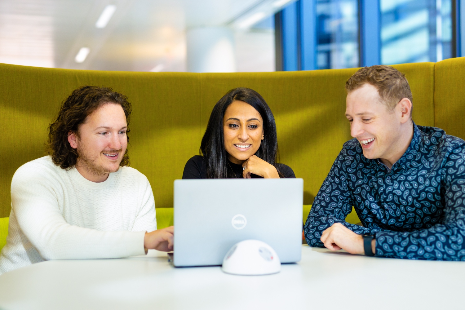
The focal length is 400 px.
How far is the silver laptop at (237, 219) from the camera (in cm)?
105.8
